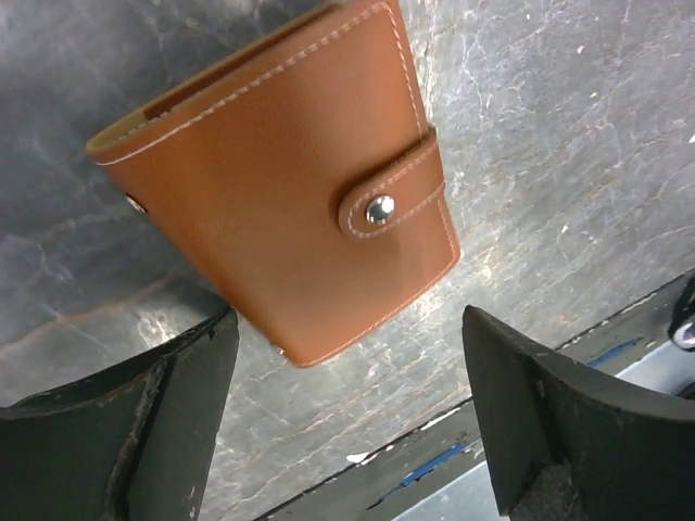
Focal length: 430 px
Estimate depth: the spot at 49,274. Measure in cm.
11.3
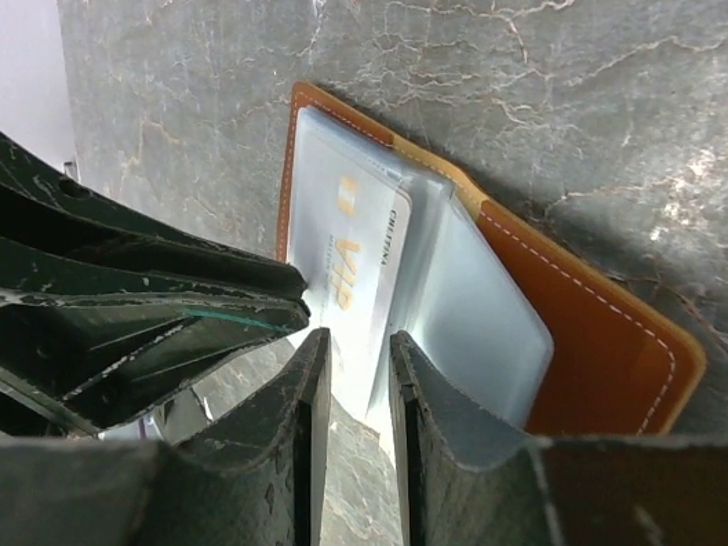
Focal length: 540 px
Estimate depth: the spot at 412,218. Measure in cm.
14.5
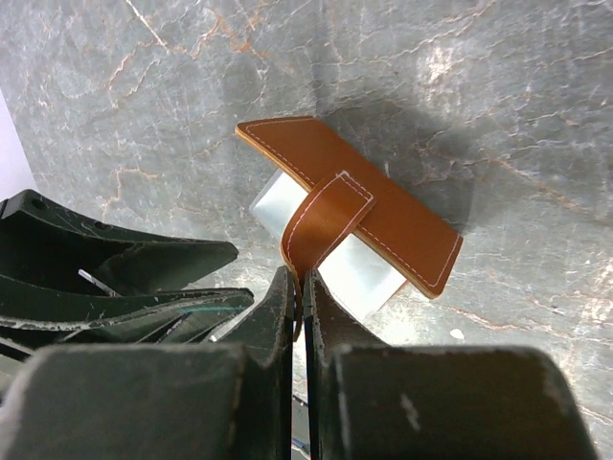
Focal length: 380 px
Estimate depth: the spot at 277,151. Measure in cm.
15.9
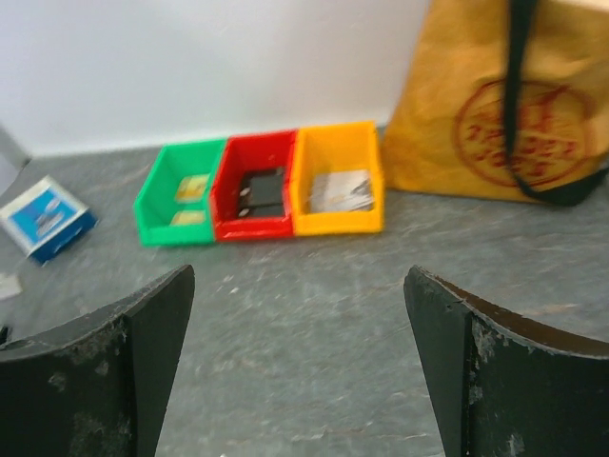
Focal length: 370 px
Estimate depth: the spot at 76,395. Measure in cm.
7.2
